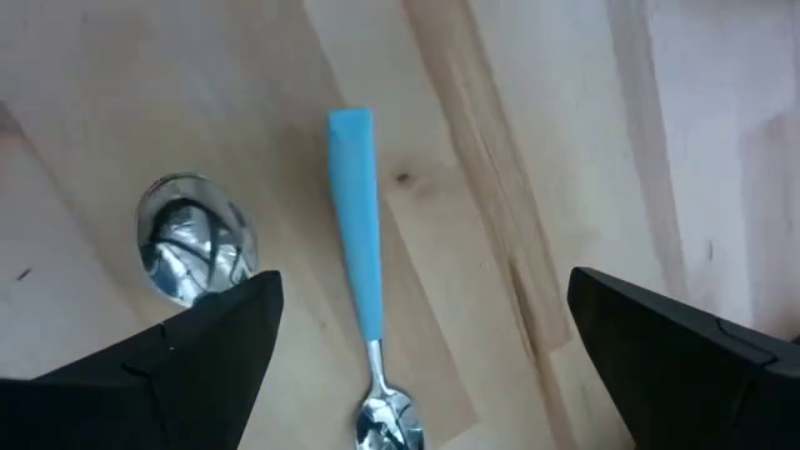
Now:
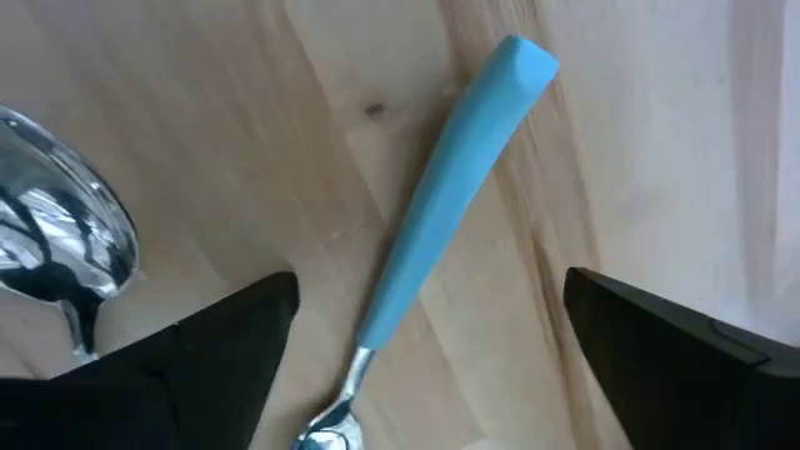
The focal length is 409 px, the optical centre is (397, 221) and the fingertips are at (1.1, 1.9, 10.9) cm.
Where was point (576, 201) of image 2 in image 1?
[538, 239]
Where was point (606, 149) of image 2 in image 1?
[555, 202]
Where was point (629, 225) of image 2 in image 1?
[576, 256]
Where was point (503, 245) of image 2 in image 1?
[487, 266]
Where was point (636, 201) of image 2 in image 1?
[580, 239]
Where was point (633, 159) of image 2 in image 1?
[573, 209]
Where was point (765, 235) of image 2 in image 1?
[675, 262]
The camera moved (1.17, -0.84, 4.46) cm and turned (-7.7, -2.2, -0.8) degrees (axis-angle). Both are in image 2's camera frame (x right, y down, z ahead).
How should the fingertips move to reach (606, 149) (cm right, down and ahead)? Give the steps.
In image 1: (555, 202)
Lens distortion: small, but the shift is too small to rely on once the turn is undone
Estimated depth ~ 10.1 cm
Right of the camera = (x - centre x) * depth / focal length = (606 - 397) * 10.1 / 409 = 5.2 cm
Down from the camera = (y - centre y) * depth / focal length = (149 - 221) * 10.1 / 409 = -1.8 cm
From the fingertips = (right, down, depth) - fingertips = (5.2, -1.8, 10.1) - (1.1, 1.9, 10.9) = (4.1, -3.7, -0.8) cm
Between the fingers? no
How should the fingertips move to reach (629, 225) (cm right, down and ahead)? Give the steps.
In image 1: (576, 256)
Lens distortion: small
Corrected for the turn = (576, 256) rotated by (7.7, 2.2, 0.8) degrees = (594, 204)
Parallax in x = 594 - 629 = -35 px
Pixels from centre = 594 - 397 = 197 px
Depth = (focal length * move right - pixels from centre * move ahead) / parallax = (409 * 1.17 - 197 * 4.46) / (-35) = (478.53 - 878.62) / (-35) = -400.09 / (-35) = 11.4 cm
Right of the camera = (x - centre x) * depth / focal length = (629 - 397) * 11.4 / 409 = 6.5 cm
Down from the camera = (y - centre y) * depth / focal length = (225 - 221) * 11.4 / 409 = 0.1 cm
From the fingertips = (right, down, depth) - fingertips = (6.5, 0.1, 11.4) - (1.1, 1.9, 10.9) = (5.4, -1.8, 0.5) cm
Between the fingers? no
